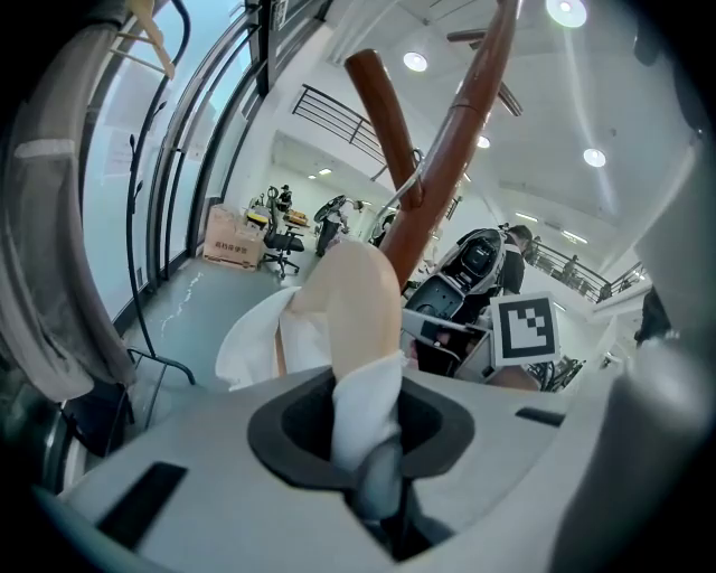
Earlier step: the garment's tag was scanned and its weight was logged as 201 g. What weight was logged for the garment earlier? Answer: The logged weight was 201 g.
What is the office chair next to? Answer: The office chair is next to a cardboard box.
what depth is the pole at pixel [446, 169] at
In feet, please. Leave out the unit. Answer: 0.3
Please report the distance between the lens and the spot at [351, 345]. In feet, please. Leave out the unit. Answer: 0.3
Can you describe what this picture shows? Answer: A fisheye view from a gripper shows a pale wooden piece with white material around it, a thick reddish-brown pole, a grey garment hanging at the left, and a bright room with people in the background.
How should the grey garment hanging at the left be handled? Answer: Grip it gently and move it slowly so that it doesn't snag or stretch.
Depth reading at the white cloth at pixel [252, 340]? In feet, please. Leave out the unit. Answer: 0.4
